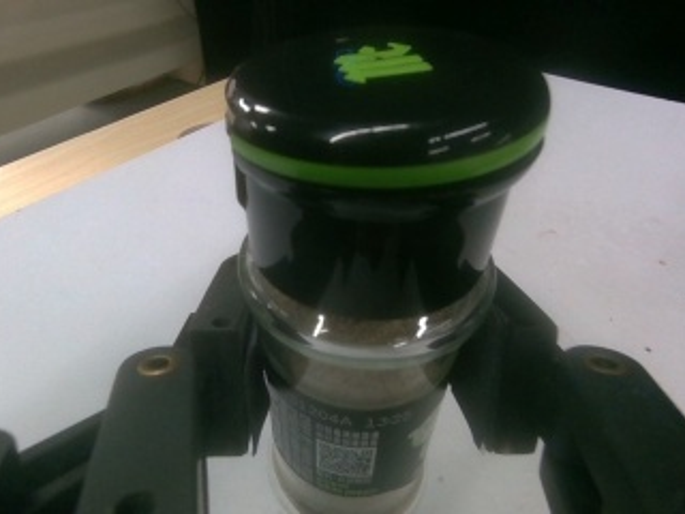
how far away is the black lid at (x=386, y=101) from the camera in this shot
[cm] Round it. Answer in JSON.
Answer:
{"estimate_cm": 5}
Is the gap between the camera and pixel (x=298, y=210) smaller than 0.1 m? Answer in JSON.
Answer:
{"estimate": true}
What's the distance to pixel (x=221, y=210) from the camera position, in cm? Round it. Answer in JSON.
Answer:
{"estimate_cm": 26}
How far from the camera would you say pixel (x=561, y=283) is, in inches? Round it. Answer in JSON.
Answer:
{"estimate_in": 9}
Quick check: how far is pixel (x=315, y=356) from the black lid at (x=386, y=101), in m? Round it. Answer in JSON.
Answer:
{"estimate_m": 0.03}
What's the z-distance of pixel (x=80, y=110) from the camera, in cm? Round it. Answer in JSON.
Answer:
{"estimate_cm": 133}
